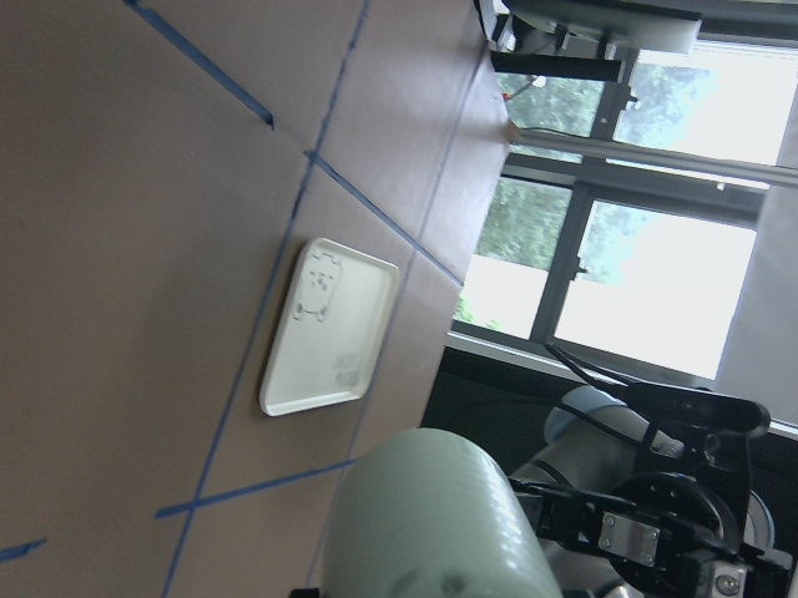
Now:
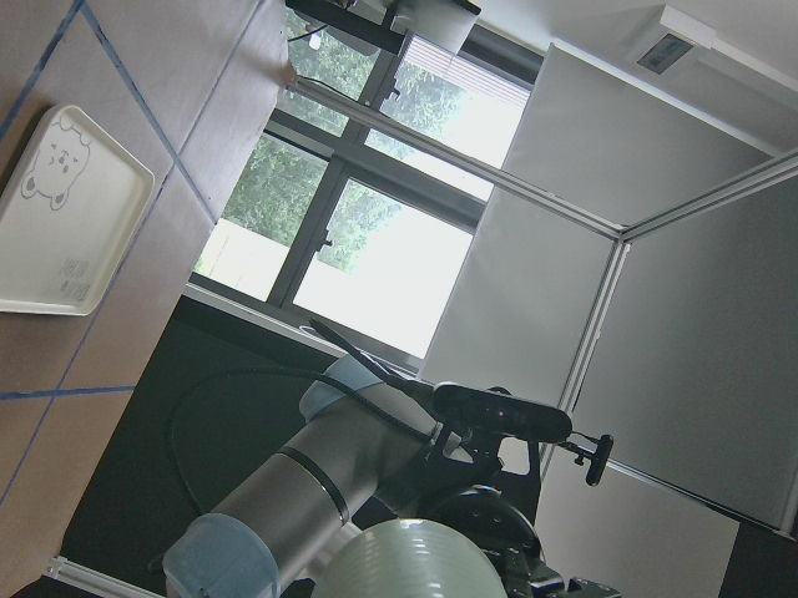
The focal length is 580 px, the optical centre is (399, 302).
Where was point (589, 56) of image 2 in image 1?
out of view
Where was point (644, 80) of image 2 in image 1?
out of view
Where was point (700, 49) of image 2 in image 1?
out of view
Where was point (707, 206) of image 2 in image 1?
out of view
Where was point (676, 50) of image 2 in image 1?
out of view
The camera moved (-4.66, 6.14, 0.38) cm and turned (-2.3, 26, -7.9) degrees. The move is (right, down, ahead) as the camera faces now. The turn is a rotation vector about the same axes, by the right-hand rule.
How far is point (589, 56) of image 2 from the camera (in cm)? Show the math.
In image 1: out of view, so can't triangulate
Depth ≈ 269.9 cm
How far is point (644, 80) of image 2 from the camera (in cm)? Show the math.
In image 1: out of view, so can't triangulate
Depth ≈ 268.8 cm
